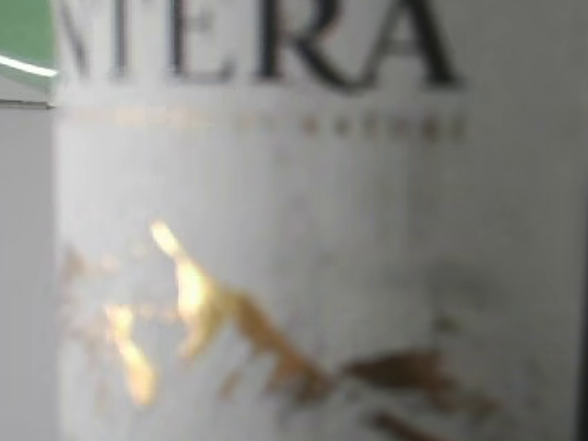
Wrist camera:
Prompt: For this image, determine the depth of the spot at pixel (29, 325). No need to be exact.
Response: About 49 cm.

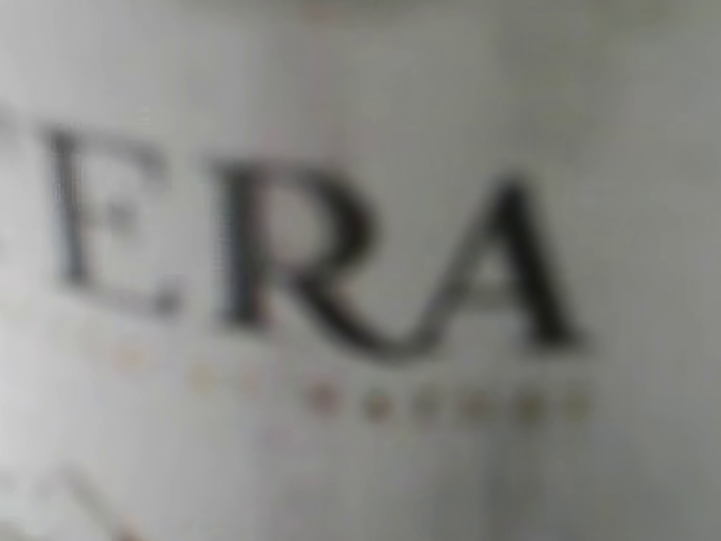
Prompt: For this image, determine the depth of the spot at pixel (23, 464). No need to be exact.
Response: About 6 cm.

